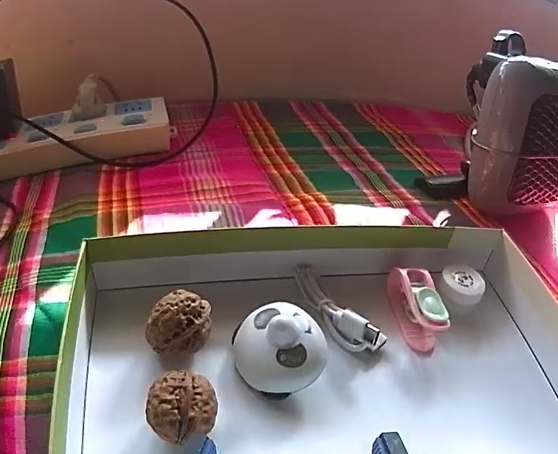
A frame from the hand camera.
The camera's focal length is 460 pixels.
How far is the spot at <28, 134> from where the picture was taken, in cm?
About 35 centimeters.
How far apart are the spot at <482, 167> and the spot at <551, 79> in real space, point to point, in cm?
About 9 centimeters.
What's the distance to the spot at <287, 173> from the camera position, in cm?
About 36 centimeters.
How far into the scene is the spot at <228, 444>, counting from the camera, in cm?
About 17 centimeters.
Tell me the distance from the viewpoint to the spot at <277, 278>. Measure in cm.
About 25 centimeters.
